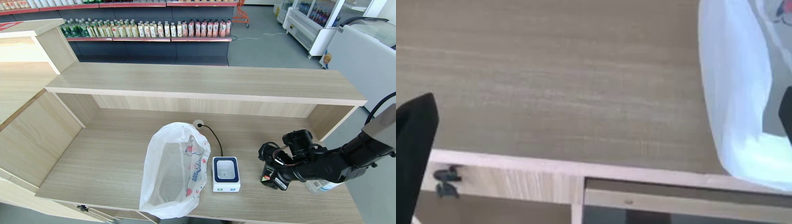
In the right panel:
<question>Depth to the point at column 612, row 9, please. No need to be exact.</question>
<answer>550 mm</answer>
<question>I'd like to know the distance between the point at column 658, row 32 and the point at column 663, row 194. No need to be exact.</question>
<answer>190 mm</answer>
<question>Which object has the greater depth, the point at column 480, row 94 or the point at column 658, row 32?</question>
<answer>The point at column 658, row 32</answer>
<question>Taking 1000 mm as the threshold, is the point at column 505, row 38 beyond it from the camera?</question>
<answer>Nope</answer>
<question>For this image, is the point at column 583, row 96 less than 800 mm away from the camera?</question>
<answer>Yep</answer>
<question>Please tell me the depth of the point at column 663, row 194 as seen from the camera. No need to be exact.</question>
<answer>521 mm</answer>
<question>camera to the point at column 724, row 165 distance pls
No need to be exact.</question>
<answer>408 mm</answer>
